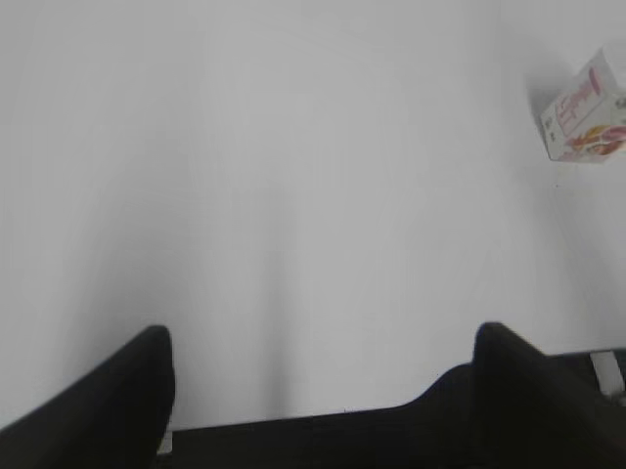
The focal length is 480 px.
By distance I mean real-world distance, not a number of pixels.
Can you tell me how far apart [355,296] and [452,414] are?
0.102 meters

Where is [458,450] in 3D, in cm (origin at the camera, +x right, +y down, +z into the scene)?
(9.5, 15.2, 31.8)

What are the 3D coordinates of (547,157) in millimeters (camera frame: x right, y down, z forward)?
(203, -53, 421)

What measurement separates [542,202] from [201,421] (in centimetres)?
31.2

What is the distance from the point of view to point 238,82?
16.80 inches

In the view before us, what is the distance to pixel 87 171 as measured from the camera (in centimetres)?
38.0

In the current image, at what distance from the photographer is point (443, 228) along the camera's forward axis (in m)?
0.385

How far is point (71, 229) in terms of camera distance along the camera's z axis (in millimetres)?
360

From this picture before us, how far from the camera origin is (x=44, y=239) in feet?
1.164

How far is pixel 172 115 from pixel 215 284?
0.505 feet

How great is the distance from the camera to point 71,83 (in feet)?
1.352

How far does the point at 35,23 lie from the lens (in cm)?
43.4

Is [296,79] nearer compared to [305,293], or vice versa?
[305,293]

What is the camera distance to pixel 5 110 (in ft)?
1.300

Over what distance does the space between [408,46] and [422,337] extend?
0.274 m

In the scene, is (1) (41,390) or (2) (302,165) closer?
(1) (41,390)

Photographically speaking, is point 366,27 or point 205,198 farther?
point 366,27

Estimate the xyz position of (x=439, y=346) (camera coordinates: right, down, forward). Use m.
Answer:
(0.091, 0.092, 0.346)

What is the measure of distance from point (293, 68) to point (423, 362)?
10.80 inches

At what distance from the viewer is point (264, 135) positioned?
0.407m

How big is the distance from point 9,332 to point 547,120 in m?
0.453
